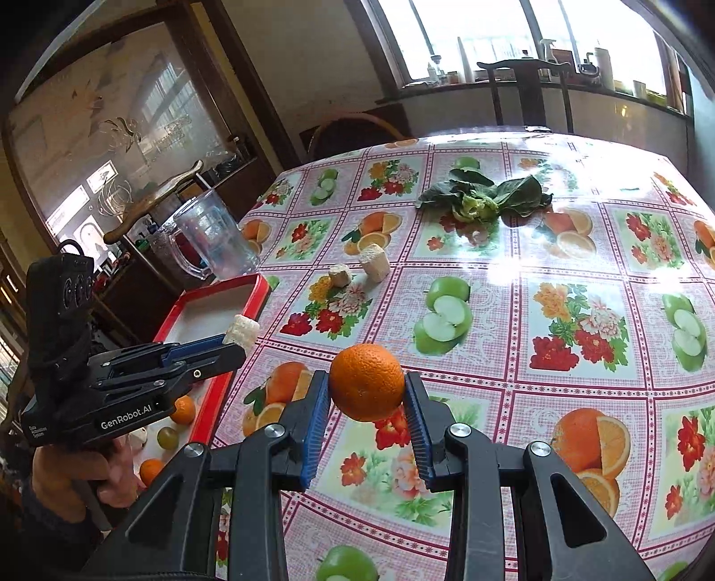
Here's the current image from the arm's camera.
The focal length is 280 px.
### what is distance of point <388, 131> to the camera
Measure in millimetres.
1405 millimetres

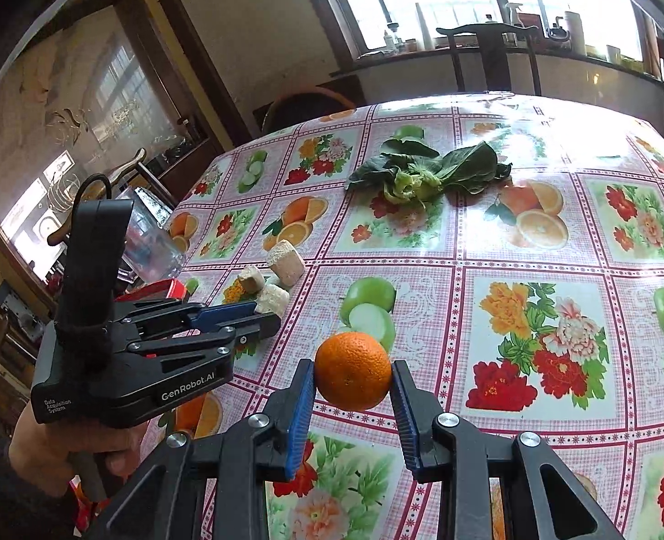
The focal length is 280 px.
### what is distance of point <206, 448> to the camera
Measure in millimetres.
65 millimetres

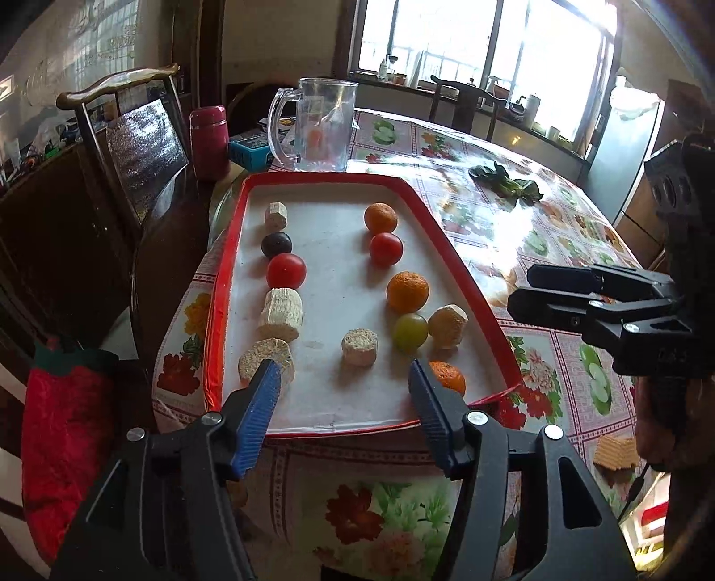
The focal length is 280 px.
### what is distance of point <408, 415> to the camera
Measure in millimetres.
165 millimetres

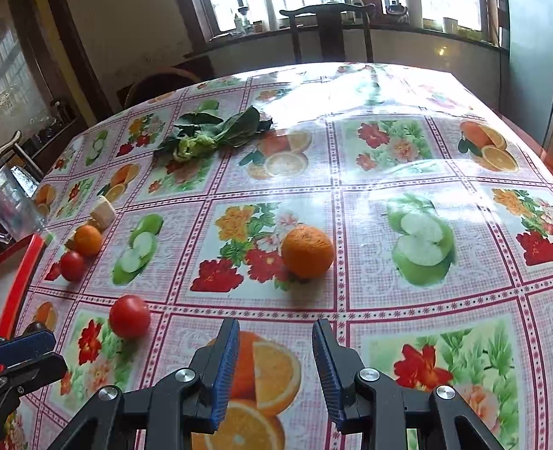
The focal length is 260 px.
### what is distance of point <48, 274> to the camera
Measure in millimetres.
245 millimetres

